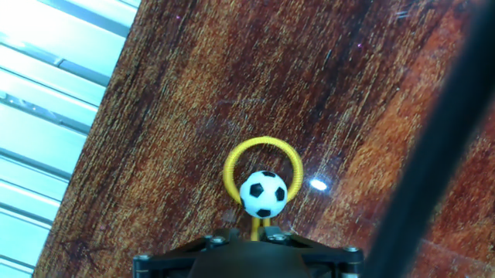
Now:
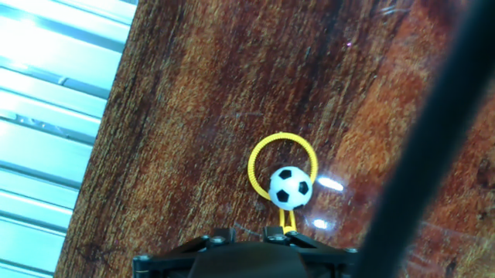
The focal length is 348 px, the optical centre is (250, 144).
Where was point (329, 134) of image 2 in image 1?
[342, 146]
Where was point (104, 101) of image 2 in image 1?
[103, 88]
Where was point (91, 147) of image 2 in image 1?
[85, 137]
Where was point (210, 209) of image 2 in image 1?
[208, 215]
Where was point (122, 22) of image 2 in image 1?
[129, 4]
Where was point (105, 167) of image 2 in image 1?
[99, 159]
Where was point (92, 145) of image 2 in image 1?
[86, 135]
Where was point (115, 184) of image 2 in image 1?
[108, 179]
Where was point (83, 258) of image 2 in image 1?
[67, 254]
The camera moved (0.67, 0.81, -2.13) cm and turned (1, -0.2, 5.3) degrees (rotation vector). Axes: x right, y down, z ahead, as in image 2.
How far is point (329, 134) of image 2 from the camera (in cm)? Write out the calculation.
Match in image 1: (342, 146)
Lens distortion: small
Corrected for the turn = (342, 146) rotated by (-1, 0.2, -5.3) degrees = (343, 143)
Shift in x = 343 - 329 = 14 px
Pixels from centre = 343 - 250 = 93 px
Depth = (focal length * move right - pixels from centre * move ahead) / shift = (348 * 0.67 - 93 * (-2.13)) / 14 = (233.16 - (-198.09)) / 14 = 431.25 / 14 = 30.8 cm
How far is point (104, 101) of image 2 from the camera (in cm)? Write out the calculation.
Match in image 1: (103, 88)
Lens distortion: small
Corrected for the turn = (103, 88) rotated by (-1, 0.2, -5.3) degrees = (101, 108)
Shift in y = 108 - 101 = 7 px, too small to triangulate
Depth ~ 28.7 cm
